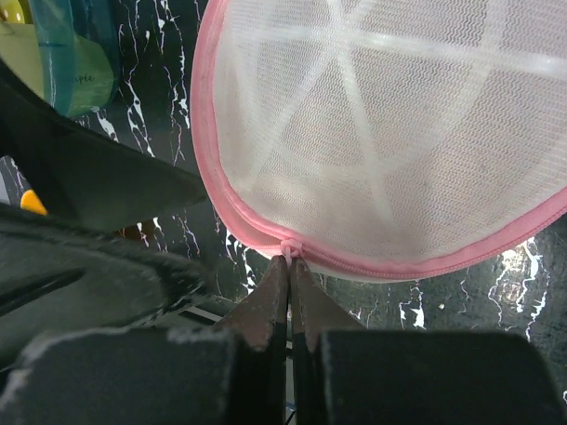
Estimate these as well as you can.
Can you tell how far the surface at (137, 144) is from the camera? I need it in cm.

38.8cm.

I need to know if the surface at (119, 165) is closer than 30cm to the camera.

Yes.

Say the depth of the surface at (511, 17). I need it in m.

0.087m.

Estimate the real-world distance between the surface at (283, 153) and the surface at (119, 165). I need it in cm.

9.0cm.

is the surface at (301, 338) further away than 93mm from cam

No.

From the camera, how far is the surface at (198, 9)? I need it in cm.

29.6cm.

